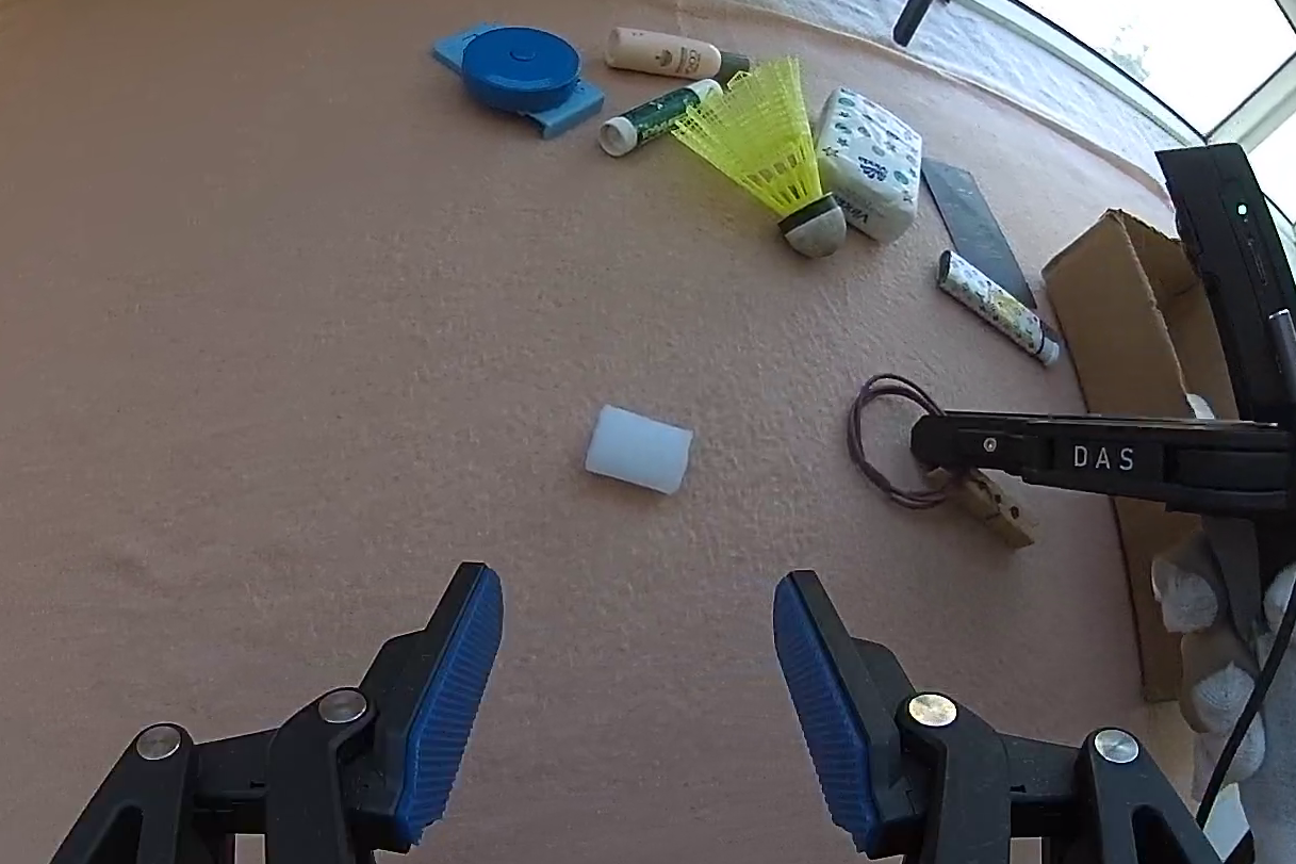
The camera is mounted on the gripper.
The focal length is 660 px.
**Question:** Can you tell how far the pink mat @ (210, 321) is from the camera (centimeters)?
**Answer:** 17.8cm.

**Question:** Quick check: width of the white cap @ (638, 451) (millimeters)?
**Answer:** 21mm.

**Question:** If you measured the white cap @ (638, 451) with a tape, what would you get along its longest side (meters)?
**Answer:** 0.030m.

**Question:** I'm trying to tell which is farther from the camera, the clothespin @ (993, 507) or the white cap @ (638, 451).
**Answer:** The clothespin.

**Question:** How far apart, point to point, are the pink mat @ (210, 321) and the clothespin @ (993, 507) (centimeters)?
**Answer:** 29.2cm.

